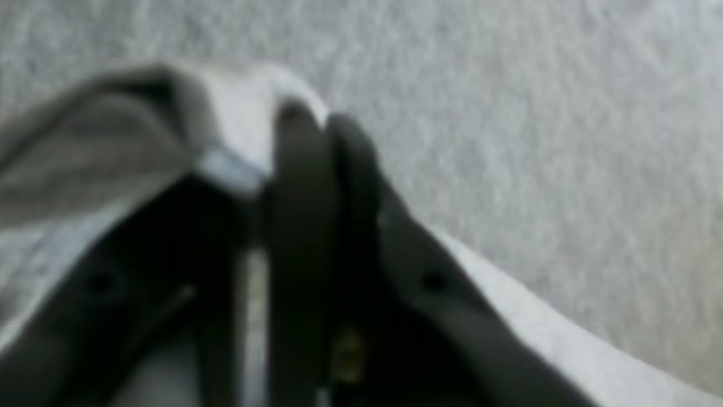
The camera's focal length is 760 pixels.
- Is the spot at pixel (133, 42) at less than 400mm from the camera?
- Yes
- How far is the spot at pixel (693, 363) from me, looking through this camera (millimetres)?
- 309mm
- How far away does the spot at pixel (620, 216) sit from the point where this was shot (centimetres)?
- 32.0cm
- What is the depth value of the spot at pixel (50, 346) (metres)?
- 0.074m
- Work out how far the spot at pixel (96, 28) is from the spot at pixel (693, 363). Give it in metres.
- 0.253m
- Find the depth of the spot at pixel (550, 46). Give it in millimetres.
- 335mm
